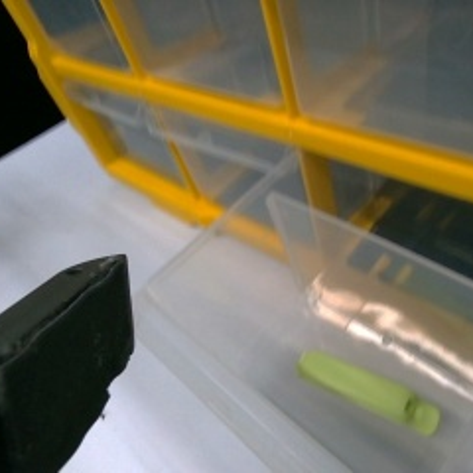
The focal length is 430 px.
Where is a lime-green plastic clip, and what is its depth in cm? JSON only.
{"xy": [377, 393], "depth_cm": 18.5}
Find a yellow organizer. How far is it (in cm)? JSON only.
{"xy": [351, 81], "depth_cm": 15.4}
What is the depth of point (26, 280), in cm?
33.4
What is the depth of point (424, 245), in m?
0.25
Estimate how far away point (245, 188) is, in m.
0.26
